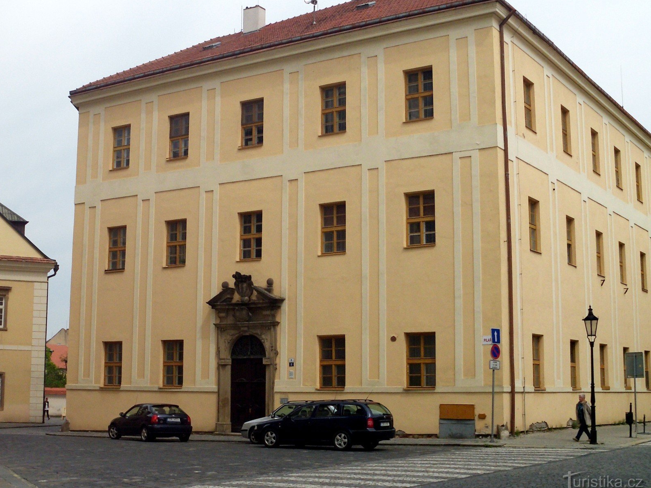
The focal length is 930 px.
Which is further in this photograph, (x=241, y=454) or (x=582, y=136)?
(x=582, y=136)

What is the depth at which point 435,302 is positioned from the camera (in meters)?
29.4

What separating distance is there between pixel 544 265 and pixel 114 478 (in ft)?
60.7

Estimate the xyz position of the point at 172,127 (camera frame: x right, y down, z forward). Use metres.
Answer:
(-6.09, -4.64, 36.88)

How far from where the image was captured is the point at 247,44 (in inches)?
1463

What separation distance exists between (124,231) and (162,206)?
234 centimetres

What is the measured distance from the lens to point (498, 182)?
95.3 ft

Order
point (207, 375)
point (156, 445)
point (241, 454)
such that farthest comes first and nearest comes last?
1. point (207, 375)
2. point (156, 445)
3. point (241, 454)

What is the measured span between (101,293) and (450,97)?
16260mm

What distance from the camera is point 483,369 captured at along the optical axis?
92.4 feet

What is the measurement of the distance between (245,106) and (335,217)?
6054 millimetres

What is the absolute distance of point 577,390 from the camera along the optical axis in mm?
33304

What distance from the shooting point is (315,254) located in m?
32.0

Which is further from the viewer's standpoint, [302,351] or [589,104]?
[589,104]

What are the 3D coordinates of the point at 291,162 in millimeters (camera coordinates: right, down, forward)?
(-1195, -2912, 33063)

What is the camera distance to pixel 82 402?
36.7m

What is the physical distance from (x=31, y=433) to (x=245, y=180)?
13582 mm

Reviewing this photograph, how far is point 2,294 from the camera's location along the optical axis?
49.3 m

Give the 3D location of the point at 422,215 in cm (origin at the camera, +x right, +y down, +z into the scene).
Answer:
(315, -93, 3040)

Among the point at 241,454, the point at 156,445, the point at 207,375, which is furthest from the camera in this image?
the point at 207,375

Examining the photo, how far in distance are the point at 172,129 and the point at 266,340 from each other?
9.99 metres

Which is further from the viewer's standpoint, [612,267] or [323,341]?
[612,267]

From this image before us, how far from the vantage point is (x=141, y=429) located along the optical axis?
3006 cm
